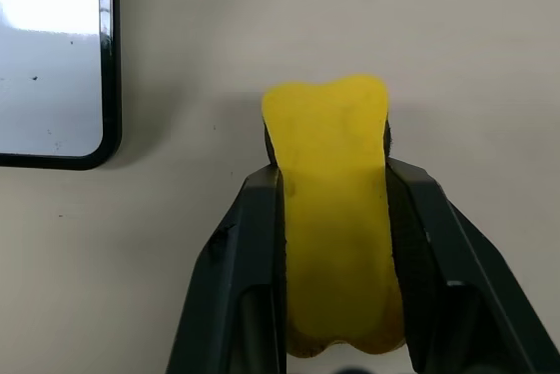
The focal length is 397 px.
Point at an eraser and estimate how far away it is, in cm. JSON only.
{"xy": [332, 229], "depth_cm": 8.7}
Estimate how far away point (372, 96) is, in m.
0.105
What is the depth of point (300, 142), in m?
0.096
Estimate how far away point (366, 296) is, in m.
0.082
